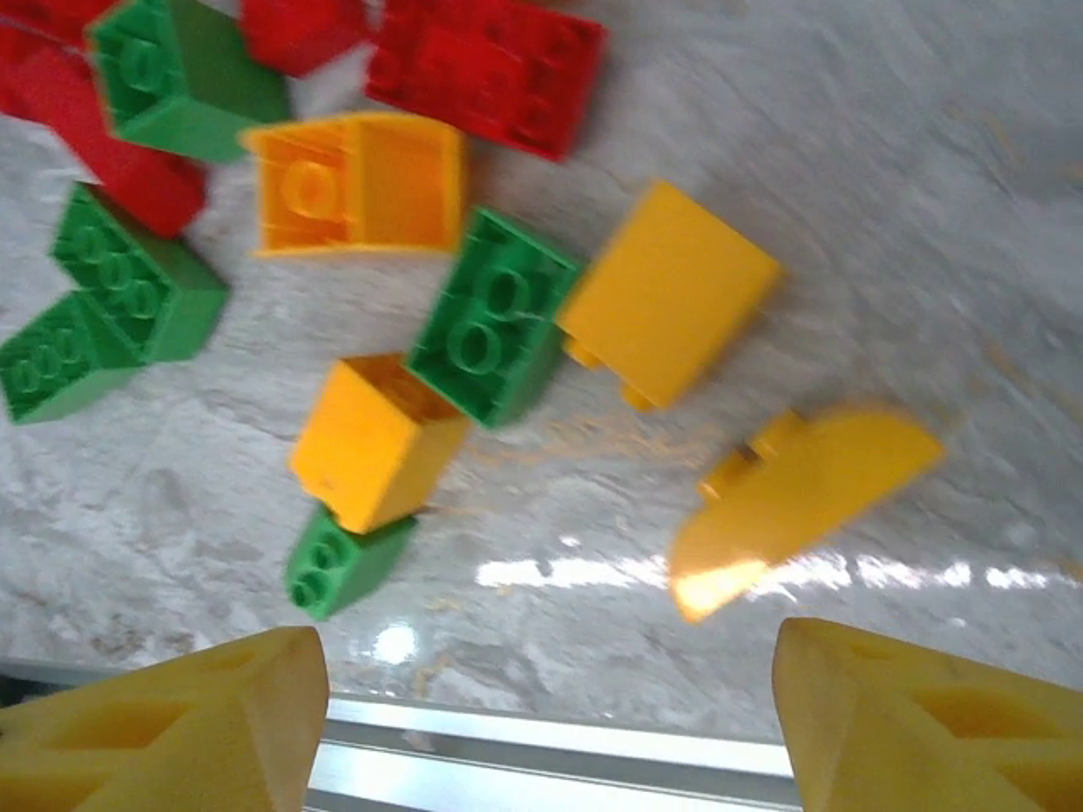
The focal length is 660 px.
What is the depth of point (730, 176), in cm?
16.0
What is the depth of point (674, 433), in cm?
17.4
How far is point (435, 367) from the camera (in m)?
0.179
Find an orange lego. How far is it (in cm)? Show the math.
Position in the image: (378, 444)
Edges: (315, 406), (437, 482)
Apparent span = √((437 - 315)² + (482 - 406)²) = 144 px
Actual span ≈ 4.2 cm
Distance from the camera = focal length × actual span / apparent span = 660 × 4.2 / 144 = 19.2 cm
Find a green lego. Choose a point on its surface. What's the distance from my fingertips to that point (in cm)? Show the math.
Where the fingertips would meet: pixel (551, 656), depth ≈ 9.3 cm
Green lego: pixel (486, 351), depth ≈ 17.6 cm
Ahead = object depth - fingertip depth = 17.6 - 9.3 = 8.3 cm
Right of the fingertips ≈ -1.6 cm
Down from the fingertips ≈ -5.0 cm
Total distance = √(ahead² + right² + down²) = √(8.3² + (-1.6)² + (-5.0)²) = 9.8 cm
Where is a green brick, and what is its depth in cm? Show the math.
Position in the image: (181, 83)
Edges: (105, 96), (259, 64)
Apparent span = √((259 - 105)² + (96 - 64)²) = 157 px
Actual span ≈ 4.4 cm
Distance from the camera = focal length × actual span / apparent span = 660 × 4.4 / 157 = 18.5 cm
